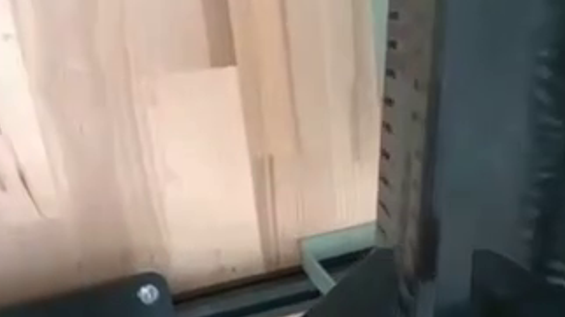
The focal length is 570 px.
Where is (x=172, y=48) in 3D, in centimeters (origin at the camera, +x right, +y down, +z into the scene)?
(-5.0, -5.3, 28.7)

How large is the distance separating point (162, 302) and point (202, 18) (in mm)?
138

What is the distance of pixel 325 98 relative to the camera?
12.15 inches

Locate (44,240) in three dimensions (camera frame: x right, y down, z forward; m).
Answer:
(-0.111, 0.040, 0.294)

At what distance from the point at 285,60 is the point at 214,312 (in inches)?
5.33

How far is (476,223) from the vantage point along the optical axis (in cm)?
16.3

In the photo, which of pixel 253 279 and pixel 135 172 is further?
pixel 253 279

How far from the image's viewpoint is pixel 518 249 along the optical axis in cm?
16.9

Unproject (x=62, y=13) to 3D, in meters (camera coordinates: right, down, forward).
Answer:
(-0.095, -0.064, 0.273)

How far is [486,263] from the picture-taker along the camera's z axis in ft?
0.314

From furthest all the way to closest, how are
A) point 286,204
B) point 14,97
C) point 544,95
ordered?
point 286,204
point 14,97
point 544,95

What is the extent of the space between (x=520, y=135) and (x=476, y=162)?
0.052ft

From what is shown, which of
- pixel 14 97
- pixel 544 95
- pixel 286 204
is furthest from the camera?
pixel 286 204

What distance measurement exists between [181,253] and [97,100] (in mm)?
87

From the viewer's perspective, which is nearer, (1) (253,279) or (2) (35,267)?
(2) (35,267)

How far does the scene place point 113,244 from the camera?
0.302 meters

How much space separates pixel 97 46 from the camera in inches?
11.00

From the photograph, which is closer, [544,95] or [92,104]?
[544,95]

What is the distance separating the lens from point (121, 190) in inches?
11.68

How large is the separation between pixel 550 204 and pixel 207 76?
18.2cm

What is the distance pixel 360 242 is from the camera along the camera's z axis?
0.332 metres

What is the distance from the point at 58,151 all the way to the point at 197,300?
0.099m

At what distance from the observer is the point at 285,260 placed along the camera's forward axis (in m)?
0.324
